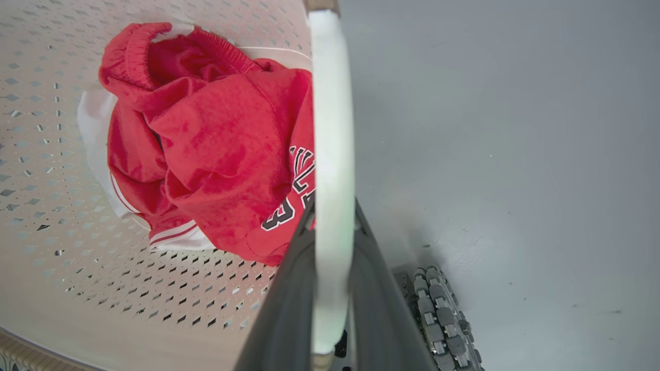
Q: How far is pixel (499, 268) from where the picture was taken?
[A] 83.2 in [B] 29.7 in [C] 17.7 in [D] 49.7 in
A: C
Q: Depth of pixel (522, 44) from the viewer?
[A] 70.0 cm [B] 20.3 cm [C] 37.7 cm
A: C
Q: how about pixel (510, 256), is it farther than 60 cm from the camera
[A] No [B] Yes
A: A
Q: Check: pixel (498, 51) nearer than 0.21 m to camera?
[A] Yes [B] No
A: B
